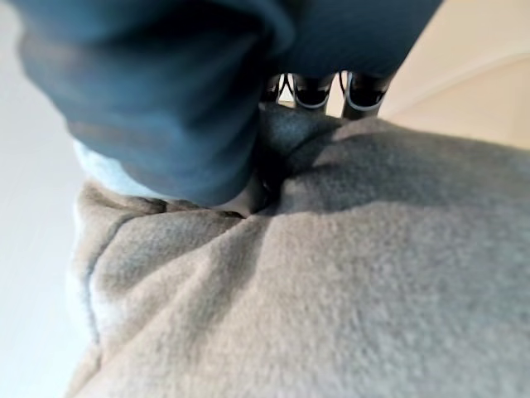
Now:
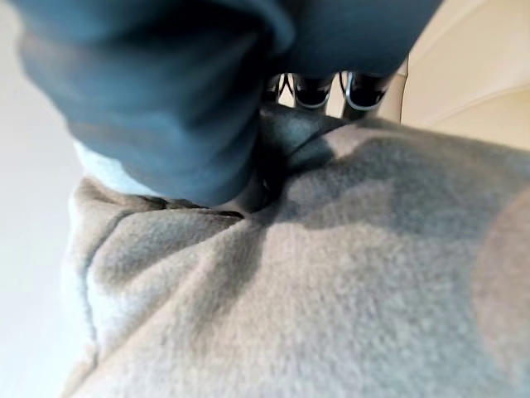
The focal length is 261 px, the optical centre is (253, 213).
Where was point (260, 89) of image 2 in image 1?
on the gripper
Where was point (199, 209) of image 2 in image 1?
moved
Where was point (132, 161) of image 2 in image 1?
on the gripper
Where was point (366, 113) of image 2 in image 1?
on the gripper
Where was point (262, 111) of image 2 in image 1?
on the gripper
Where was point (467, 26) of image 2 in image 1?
hidden
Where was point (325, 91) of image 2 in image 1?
on the gripper
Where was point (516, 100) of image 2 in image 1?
hidden
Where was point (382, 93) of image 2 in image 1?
on the gripper
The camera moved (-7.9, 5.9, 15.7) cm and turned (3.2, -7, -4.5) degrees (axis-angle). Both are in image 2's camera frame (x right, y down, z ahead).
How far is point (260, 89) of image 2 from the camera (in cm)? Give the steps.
Same point in image 1: it moves with the camera, so can't triangulate
Depth by eye ≈ 6.5 cm
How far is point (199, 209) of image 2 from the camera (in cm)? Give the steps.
Same point in image 1: it moved, so can't triangulate
Depth by eye ≈ 8.8 cm
